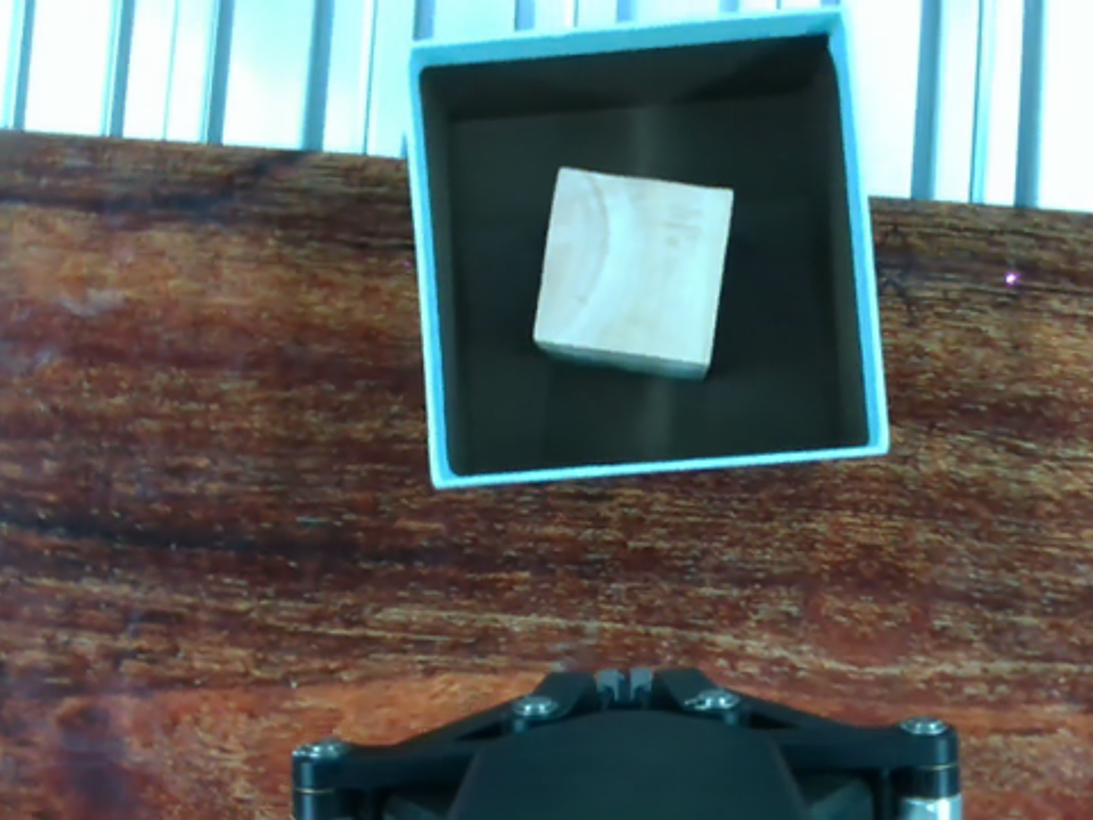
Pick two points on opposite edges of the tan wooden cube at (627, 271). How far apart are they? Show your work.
True span ≈ 6.0 cm
Edge pixels: (542, 259), (720, 285)
Apparent span = sqrt((720 - 542)^2 + (285 - 259)^2) = 180 px
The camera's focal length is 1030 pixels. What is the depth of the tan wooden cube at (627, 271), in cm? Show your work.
Distance = focal length * true span / apparent span = 1030 * 6.0 / 180 = 34.3 cm
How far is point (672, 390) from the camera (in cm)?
39.9
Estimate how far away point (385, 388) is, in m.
0.404
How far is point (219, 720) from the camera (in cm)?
39.8
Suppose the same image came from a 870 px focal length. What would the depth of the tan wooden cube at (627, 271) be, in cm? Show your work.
Distance = focal length * true span / apparent span = 870 * 6.0 / 180 = 29.0 cm
